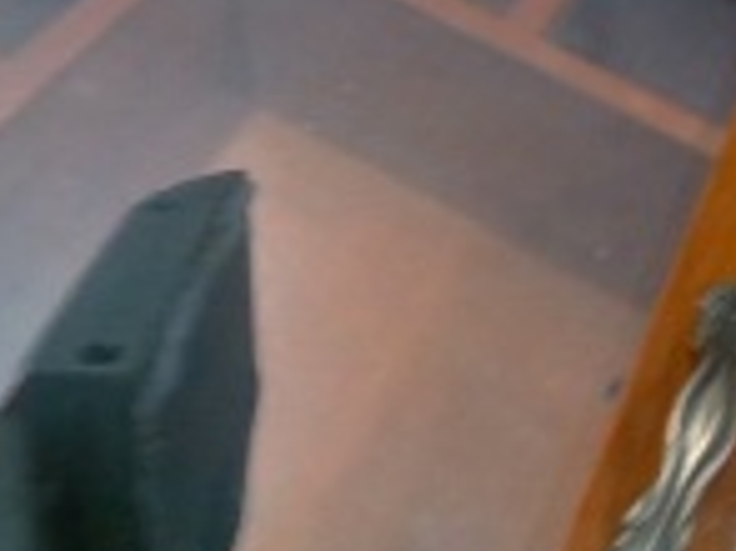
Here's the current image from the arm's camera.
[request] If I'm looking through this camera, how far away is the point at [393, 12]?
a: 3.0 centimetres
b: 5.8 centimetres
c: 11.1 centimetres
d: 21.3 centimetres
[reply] d: 21.3 centimetres
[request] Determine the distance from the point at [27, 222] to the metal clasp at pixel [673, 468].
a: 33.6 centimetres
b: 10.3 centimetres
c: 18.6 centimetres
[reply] b: 10.3 centimetres
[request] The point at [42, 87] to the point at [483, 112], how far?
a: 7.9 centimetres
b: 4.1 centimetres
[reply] a: 7.9 centimetres
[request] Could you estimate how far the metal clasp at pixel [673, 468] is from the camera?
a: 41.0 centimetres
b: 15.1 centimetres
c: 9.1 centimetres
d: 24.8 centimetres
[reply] b: 15.1 centimetres
